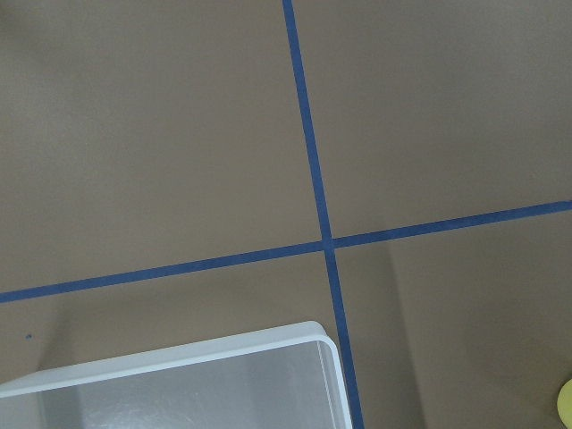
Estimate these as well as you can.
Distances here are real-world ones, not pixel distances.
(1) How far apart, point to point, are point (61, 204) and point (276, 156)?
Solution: 22.8cm
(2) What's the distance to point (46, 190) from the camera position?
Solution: 43.0cm
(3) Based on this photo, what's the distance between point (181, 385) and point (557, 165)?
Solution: 42.5cm
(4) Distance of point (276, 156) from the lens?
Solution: 41.8cm
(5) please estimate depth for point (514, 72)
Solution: 40.8cm
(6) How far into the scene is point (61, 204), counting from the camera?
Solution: 42.9cm
